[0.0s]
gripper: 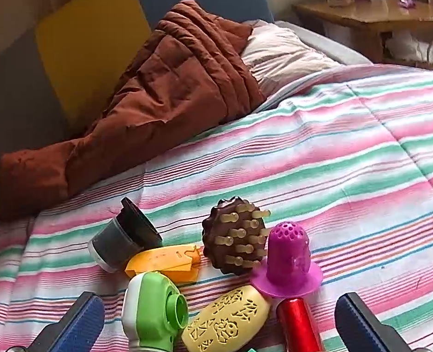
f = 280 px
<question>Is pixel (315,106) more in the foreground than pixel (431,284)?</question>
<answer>No</answer>
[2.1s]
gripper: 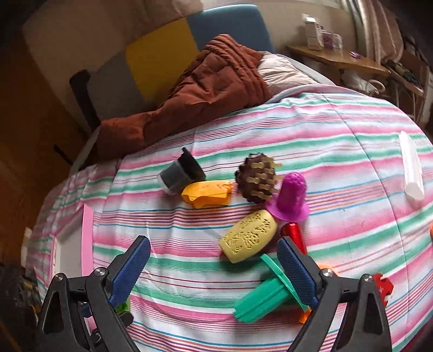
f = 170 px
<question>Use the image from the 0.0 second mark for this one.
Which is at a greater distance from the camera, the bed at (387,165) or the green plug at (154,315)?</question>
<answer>I think the bed.</answer>
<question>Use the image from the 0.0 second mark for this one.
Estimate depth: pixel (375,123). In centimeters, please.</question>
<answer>Around 31.6 cm.</answer>
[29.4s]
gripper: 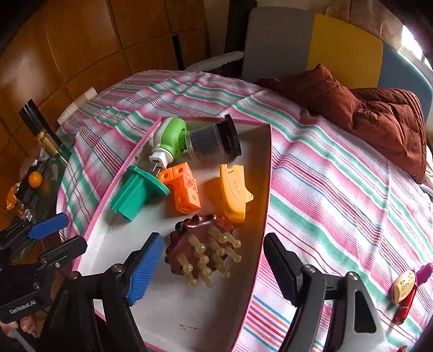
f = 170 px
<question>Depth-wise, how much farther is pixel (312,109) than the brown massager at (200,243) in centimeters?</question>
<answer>Close to 17.2 cm.</answer>
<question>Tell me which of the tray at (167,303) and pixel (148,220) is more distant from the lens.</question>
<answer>That's pixel (148,220).</answer>
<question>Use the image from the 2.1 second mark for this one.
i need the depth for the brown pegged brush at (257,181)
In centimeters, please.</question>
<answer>It's 17.1 cm away.</answer>
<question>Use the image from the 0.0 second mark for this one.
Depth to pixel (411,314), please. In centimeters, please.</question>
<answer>Pixel (411,314) sits about 15.0 cm away.</answer>
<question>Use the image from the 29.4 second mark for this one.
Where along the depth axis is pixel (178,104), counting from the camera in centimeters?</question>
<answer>33.3 cm, roughly.</answer>
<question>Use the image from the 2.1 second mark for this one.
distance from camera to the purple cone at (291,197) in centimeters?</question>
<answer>Its depth is about 15.9 cm.</answer>
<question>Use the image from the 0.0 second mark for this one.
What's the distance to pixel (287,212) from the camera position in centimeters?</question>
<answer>The camera is 26.1 cm from pixel (287,212).</answer>
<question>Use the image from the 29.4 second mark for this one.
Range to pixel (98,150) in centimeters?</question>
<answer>The camera is 27.5 cm from pixel (98,150).</answer>
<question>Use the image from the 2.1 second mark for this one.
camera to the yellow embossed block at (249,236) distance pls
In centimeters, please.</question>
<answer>The depth is 16.2 cm.</answer>
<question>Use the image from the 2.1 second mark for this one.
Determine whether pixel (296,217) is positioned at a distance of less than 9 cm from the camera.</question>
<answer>No</answer>
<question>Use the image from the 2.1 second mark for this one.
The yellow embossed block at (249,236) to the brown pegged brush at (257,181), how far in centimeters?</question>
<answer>My estimate is 5.7 cm.</answer>
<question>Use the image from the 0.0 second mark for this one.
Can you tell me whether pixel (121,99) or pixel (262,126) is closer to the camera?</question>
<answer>Pixel (262,126) is closest.</answer>
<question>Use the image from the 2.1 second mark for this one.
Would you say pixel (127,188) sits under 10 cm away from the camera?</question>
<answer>No</answer>
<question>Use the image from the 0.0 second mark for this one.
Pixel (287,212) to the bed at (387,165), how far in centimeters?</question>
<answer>Somewhere around 12.3 cm.</answer>
